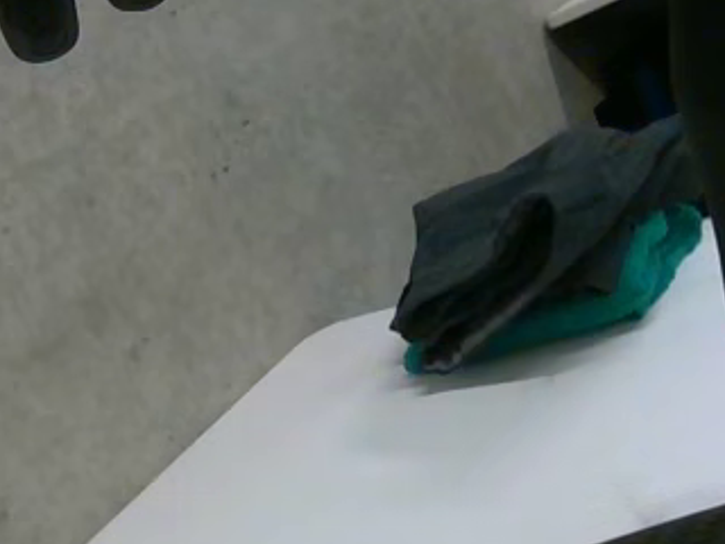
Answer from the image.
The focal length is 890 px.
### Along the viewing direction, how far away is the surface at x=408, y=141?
128.5 centimetres or so.

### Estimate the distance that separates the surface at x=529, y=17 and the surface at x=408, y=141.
~57.0 centimetres

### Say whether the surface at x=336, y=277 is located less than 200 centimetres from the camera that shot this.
yes

